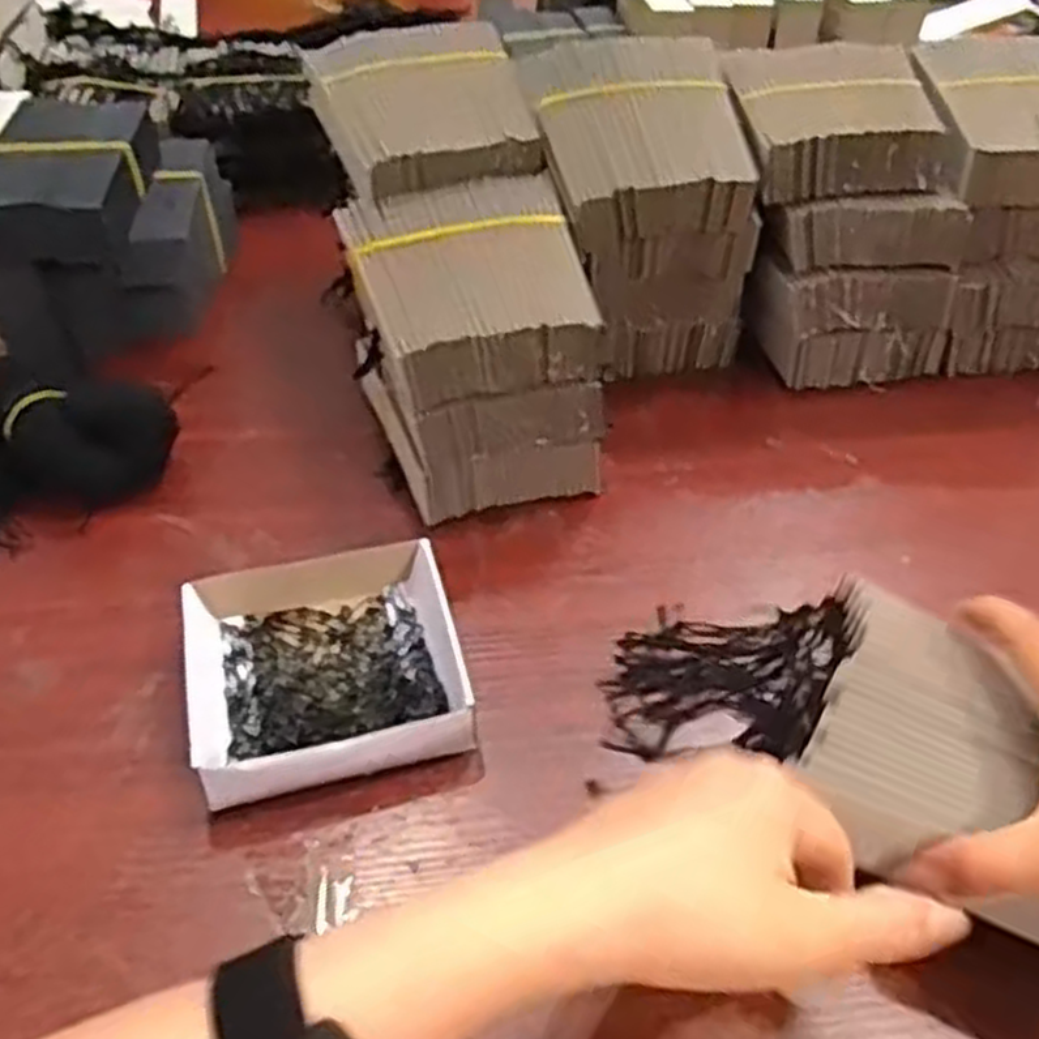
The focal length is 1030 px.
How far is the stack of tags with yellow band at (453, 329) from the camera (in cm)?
50.5
